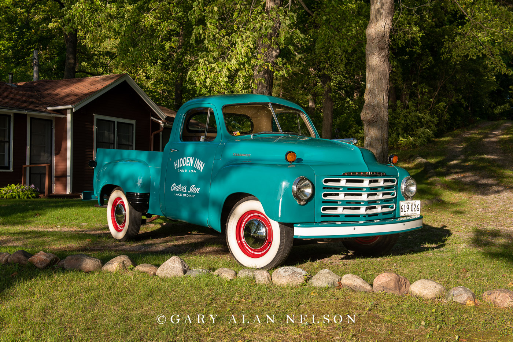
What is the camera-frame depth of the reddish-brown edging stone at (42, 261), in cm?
510.5
